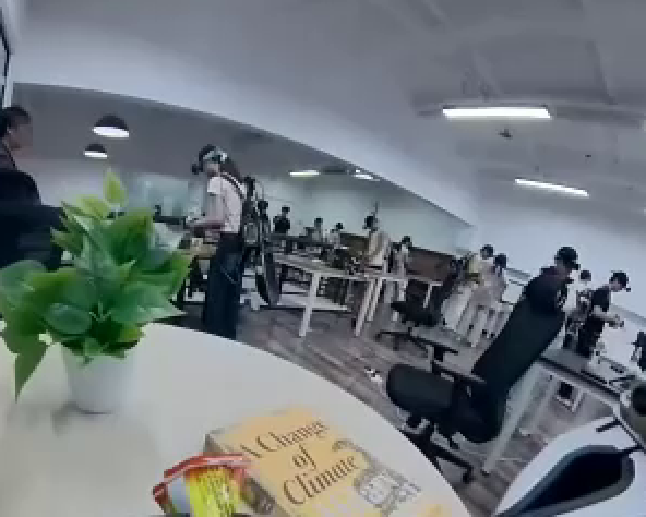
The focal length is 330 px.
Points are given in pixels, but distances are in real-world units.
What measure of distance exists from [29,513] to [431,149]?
20.496 ft

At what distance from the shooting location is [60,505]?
171 mm

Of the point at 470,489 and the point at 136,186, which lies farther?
the point at 136,186

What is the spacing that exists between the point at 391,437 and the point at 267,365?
0.913ft

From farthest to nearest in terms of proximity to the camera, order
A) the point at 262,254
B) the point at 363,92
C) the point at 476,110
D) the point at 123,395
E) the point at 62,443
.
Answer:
the point at 363,92
the point at 476,110
the point at 262,254
the point at 123,395
the point at 62,443

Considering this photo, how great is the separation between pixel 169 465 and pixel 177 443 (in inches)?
1.64

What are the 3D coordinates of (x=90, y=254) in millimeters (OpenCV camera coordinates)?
(-261, -19, 323)

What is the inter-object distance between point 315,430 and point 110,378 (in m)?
0.27

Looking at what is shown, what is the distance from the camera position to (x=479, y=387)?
1460mm

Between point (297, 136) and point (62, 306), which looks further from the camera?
point (297, 136)

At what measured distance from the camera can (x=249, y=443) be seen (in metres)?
0.32

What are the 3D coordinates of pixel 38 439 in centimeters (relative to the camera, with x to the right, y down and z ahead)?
(-31.0, 19.0, 23.4)

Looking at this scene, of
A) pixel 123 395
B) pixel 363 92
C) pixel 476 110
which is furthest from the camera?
pixel 363 92

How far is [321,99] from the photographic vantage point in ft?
14.10

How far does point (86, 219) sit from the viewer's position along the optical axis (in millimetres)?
344

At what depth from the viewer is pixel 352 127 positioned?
4.66 metres

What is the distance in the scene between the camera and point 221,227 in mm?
2649

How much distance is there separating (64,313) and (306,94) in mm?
4393

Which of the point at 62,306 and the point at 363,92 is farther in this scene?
the point at 363,92

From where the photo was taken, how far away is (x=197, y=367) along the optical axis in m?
0.54

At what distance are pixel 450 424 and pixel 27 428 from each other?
63.41 inches

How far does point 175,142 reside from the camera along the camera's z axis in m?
4.41

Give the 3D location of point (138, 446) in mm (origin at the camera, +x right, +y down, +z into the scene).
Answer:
(-203, 210, 290)
